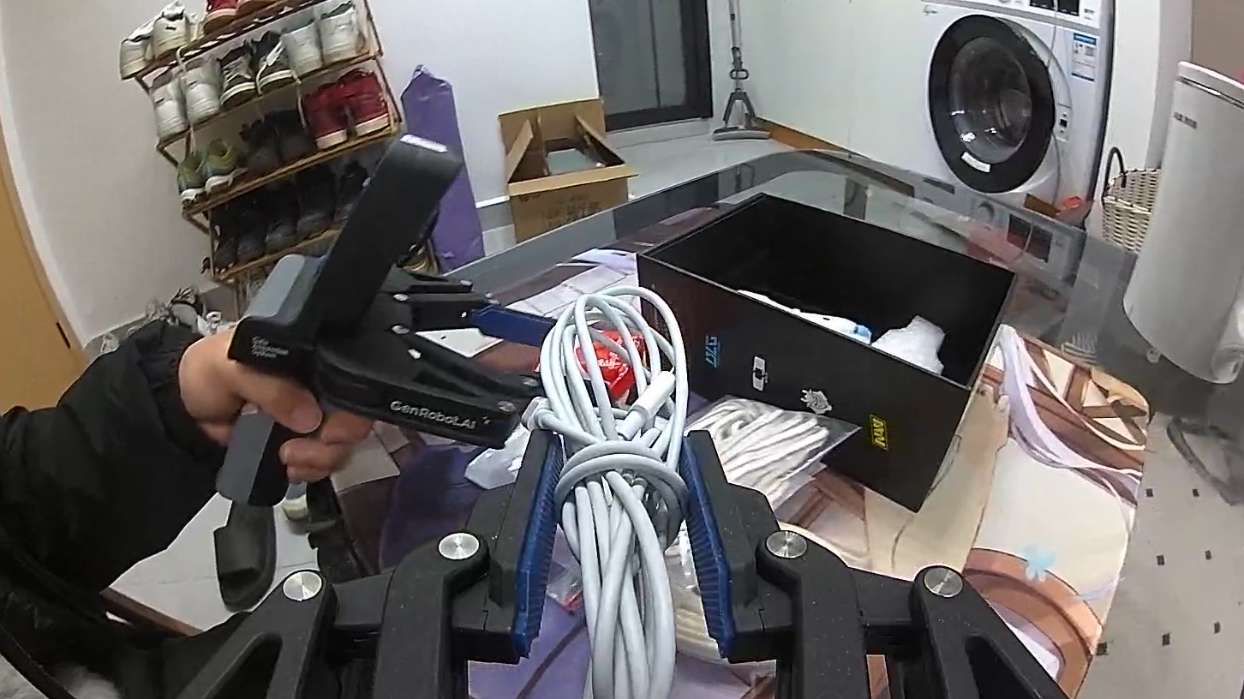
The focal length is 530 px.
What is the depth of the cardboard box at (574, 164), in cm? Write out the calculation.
Real span ≈ 31.3 cm
Endpoints: (505, 177), (619, 157)
Apparent span = √((619 - 505)² + (177 - 157)²) = 116 px
Distance from the camera = focal length · real span / apparent span = 530 · 31.3 / 116 = 143.0 cm
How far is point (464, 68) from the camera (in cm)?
141.8
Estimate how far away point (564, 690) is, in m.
0.155
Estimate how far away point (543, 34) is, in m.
1.436
